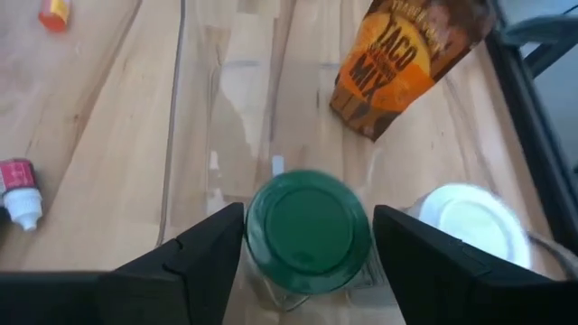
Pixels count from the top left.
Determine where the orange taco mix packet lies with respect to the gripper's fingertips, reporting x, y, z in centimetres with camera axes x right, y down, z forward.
(7.0, -8.9, 7.8)
